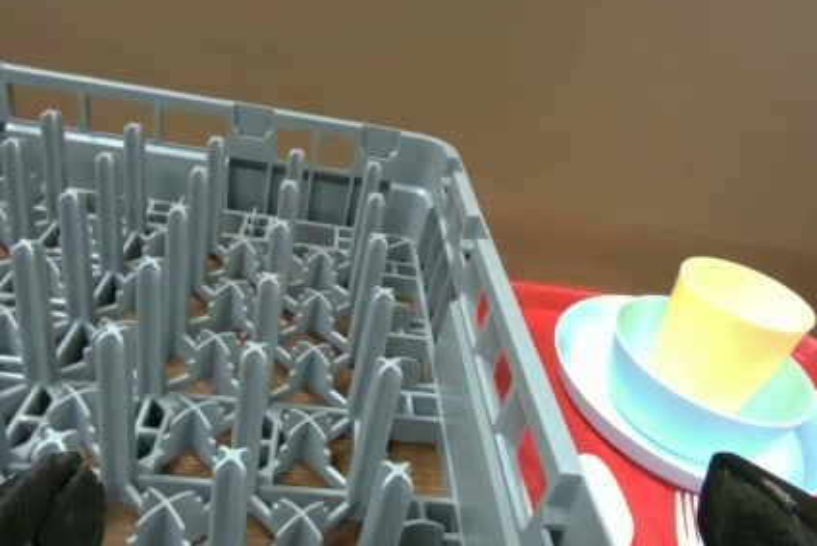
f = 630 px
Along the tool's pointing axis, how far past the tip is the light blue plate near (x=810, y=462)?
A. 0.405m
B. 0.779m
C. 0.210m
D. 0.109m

C

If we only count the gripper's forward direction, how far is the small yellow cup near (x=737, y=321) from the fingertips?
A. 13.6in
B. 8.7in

B

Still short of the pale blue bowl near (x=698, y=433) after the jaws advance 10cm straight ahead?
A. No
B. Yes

B

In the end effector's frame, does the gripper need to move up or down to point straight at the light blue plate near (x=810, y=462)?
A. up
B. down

B

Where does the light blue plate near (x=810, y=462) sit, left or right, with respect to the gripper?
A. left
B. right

B

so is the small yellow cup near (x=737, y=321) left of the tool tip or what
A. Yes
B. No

B

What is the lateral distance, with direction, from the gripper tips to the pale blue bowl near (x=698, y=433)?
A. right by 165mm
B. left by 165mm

A

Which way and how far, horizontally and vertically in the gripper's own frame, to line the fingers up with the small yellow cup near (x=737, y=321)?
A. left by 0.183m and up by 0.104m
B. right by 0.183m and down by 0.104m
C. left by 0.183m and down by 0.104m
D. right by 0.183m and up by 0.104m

B

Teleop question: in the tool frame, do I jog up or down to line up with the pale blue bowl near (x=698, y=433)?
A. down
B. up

A

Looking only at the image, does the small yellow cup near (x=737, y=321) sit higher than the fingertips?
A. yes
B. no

A

